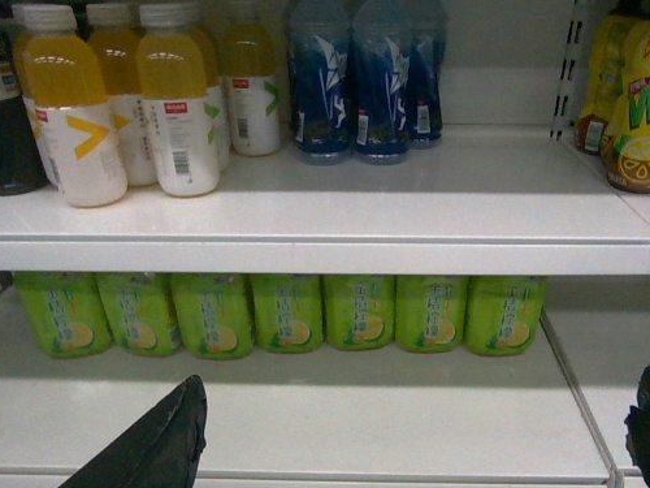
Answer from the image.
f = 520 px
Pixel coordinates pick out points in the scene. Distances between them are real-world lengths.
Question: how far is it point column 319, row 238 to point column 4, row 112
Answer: 365 millimeters.

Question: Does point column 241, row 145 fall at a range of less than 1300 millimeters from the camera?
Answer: Yep.

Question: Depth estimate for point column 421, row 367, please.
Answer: 710 millimeters.

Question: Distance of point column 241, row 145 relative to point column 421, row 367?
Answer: 389 millimeters.

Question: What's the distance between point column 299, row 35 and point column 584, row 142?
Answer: 405 millimeters.

